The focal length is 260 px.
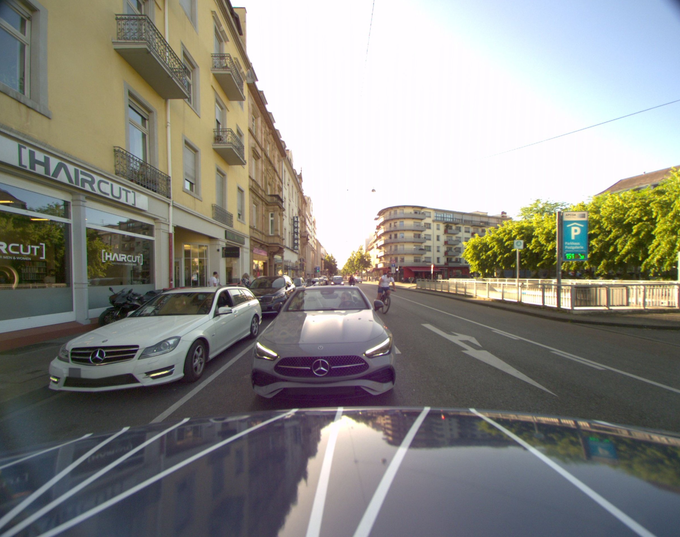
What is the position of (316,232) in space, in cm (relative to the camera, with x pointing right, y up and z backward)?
(-704, 1058, -7772)

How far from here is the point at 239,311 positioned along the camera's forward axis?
19.2ft

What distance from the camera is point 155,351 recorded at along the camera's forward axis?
3.43m

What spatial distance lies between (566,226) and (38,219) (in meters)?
16.6

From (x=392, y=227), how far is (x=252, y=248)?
153 ft

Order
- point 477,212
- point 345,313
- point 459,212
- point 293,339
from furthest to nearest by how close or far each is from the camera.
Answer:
point 477,212 → point 459,212 → point 345,313 → point 293,339

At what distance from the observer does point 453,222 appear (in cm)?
6698

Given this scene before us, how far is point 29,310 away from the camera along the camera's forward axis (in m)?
5.75

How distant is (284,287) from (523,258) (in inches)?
1091

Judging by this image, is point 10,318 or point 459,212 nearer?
point 10,318

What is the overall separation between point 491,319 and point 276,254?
67.2 ft

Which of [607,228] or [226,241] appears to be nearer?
[226,241]

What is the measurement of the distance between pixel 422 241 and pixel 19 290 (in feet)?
200

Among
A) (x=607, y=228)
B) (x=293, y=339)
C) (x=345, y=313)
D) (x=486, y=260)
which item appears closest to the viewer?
(x=293, y=339)

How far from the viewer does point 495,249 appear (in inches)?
1152

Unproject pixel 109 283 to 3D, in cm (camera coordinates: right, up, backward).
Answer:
(-1006, -66, -1119)

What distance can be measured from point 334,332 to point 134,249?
9.46 metres

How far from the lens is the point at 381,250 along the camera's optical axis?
2854 inches

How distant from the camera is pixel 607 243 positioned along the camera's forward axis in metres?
18.9

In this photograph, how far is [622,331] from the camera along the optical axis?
24.6ft

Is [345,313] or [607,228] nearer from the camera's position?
[345,313]

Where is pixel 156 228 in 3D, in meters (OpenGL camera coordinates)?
(-6.83, 1.45, -9.66)

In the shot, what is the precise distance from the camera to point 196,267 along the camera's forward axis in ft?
51.2
